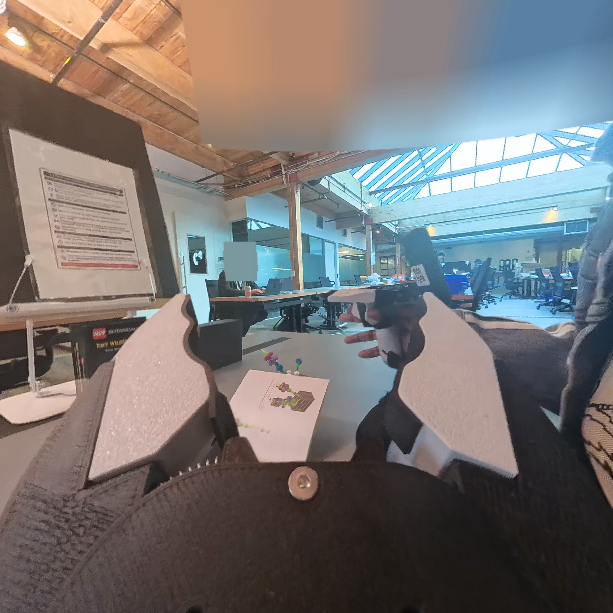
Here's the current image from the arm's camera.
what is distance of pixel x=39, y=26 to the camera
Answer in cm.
About 249.2 centimeters

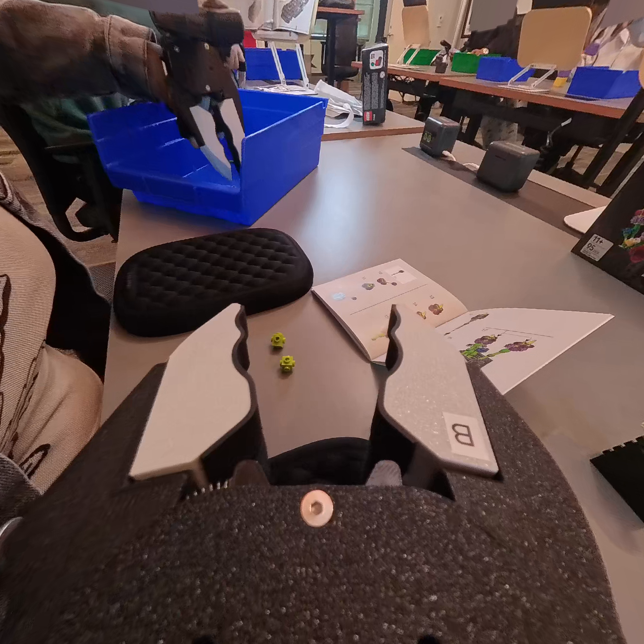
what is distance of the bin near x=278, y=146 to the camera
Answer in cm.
About 34.9 centimeters

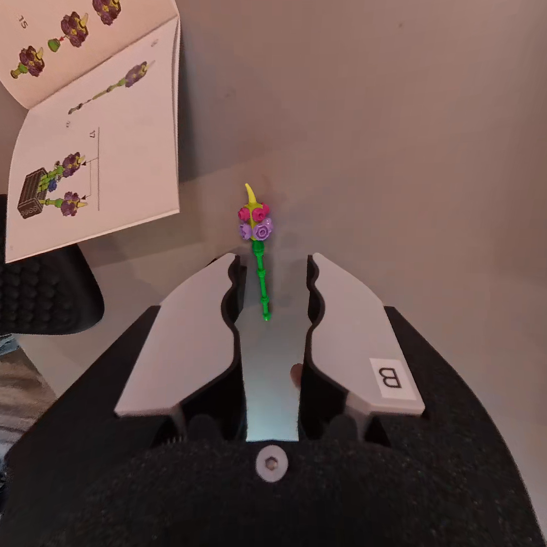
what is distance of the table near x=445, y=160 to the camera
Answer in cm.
About 12.7 centimeters

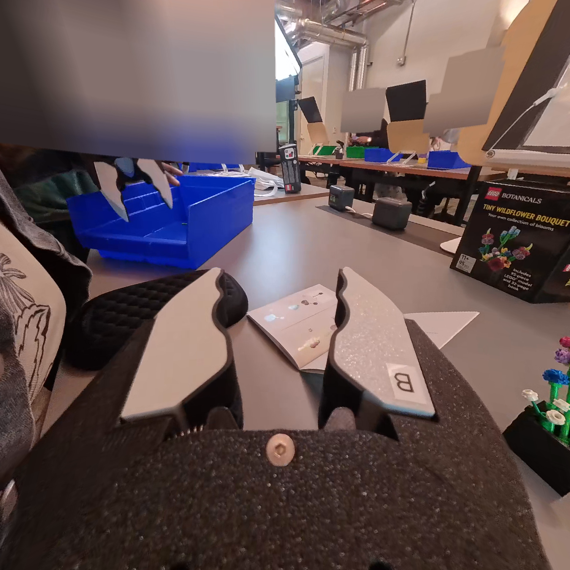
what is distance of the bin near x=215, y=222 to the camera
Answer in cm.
About 40.9 centimeters

